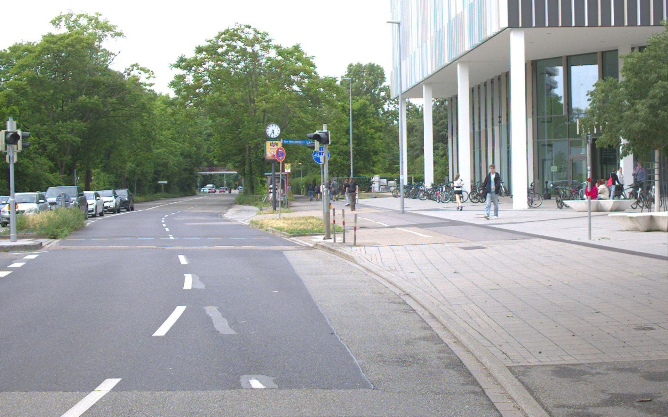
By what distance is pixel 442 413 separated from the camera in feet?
26.2

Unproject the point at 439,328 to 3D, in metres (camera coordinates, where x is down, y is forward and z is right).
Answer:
(1.33, 12.80, 1.16)

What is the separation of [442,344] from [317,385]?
2.74 meters

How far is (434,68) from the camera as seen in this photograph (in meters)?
78.1

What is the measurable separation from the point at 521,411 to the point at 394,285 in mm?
10508

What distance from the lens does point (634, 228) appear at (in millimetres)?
29725

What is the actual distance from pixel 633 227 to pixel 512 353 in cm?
2008

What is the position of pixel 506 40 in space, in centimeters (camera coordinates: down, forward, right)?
(-807, 5908, 867)

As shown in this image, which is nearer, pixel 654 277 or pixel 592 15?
pixel 654 277

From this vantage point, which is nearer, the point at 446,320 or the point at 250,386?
the point at 250,386

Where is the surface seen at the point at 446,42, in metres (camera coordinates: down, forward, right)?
(-9.76, 72.12, 6.97)

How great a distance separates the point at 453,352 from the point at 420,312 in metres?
3.43

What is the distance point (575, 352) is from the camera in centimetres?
1053

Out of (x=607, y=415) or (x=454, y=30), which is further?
(x=454, y=30)

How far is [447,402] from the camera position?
329 inches

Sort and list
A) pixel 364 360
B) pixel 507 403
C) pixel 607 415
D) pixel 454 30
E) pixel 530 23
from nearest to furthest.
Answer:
1. pixel 607 415
2. pixel 507 403
3. pixel 364 360
4. pixel 530 23
5. pixel 454 30

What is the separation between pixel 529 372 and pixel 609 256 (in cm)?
1189

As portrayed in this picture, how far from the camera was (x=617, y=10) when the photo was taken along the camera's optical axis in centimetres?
5342

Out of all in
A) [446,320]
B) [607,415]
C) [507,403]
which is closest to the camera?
[607,415]

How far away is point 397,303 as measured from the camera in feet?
50.0

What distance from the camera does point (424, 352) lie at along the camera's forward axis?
35.7ft

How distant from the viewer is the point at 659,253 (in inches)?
828

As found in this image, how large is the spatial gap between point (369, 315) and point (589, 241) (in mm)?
12057
